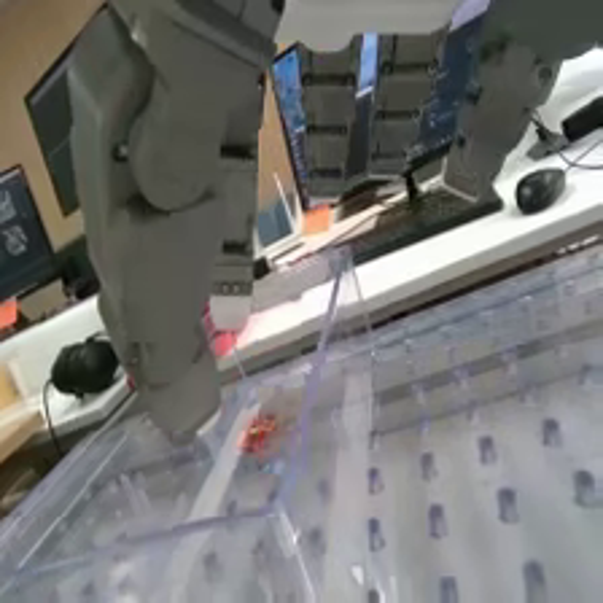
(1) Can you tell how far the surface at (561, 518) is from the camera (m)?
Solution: The depth is 0.12 metres.
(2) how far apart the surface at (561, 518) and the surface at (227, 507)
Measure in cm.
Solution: ~14 centimetres
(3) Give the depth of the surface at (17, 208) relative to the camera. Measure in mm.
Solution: Around 1305 millimetres.
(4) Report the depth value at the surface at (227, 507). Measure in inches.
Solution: 7 inches from the camera.
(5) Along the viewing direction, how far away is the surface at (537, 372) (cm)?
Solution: I'd estimate 18 centimetres.
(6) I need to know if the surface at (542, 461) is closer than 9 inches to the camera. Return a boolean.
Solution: True
